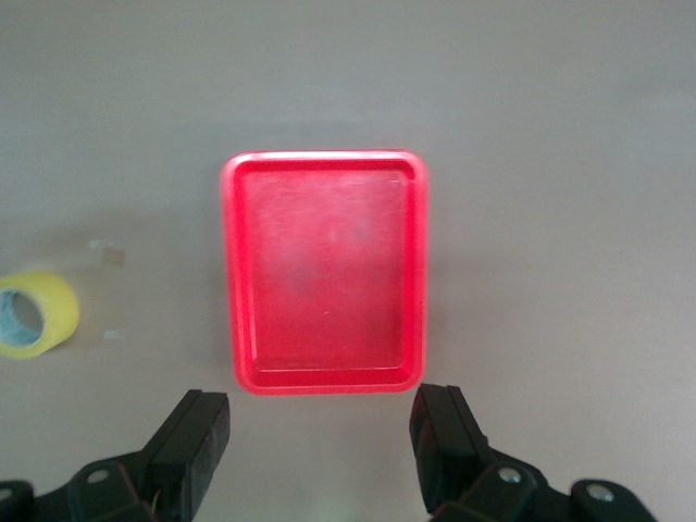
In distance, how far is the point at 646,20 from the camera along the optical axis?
1.764ft

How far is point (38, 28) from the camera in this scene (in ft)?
1.729

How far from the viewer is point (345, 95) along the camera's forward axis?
21.55 inches

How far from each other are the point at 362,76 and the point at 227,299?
1.159ft

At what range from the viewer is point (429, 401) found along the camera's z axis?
0.224 metres

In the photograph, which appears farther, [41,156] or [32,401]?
[32,401]

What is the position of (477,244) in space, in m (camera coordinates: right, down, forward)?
(0.177, -0.026, 0.587)

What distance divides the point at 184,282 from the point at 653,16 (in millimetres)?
712

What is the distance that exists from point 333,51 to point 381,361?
42.7cm

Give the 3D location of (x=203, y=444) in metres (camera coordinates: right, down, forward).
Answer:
(-0.067, 0.082, 0.190)

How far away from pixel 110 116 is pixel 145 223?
0.144 metres

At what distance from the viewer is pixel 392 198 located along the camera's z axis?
572 millimetres

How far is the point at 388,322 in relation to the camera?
1.980 feet

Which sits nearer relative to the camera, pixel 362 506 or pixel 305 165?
pixel 305 165

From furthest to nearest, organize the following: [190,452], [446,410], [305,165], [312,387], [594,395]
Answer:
1. [594,395]
2. [312,387]
3. [305,165]
4. [446,410]
5. [190,452]

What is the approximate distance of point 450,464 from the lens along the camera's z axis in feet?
0.607

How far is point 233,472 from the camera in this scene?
0.645 meters
